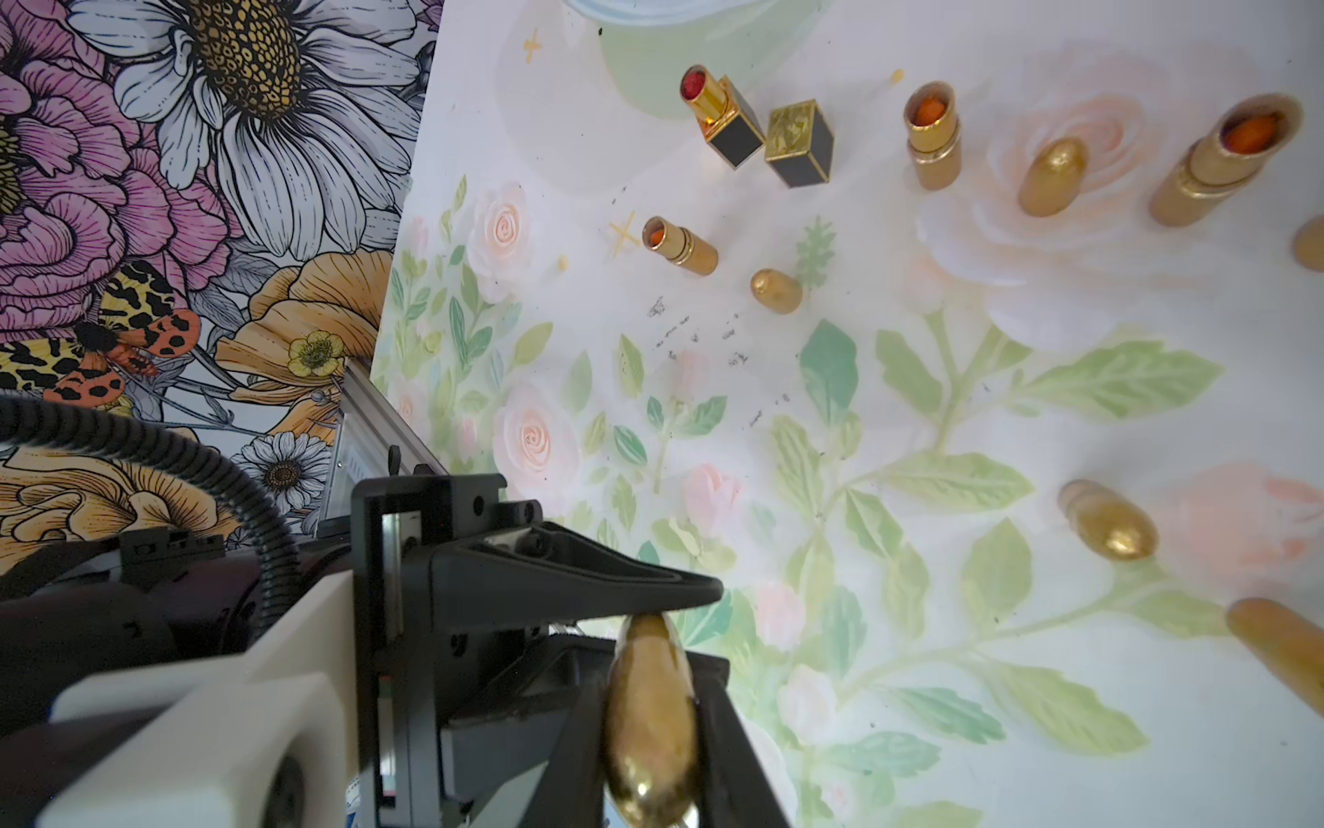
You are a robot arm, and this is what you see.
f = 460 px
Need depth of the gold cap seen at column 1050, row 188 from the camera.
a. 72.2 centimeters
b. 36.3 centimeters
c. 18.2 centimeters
c. 18.2 centimeters
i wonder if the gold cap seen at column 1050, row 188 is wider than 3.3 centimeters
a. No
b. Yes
a. No
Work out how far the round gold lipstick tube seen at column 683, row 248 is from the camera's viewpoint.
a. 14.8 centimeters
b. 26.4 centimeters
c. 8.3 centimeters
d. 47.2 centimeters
b. 26.4 centimeters
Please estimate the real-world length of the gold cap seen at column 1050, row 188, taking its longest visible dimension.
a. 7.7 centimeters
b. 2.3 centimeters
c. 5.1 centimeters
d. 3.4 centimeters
d. 3.4 centimeters
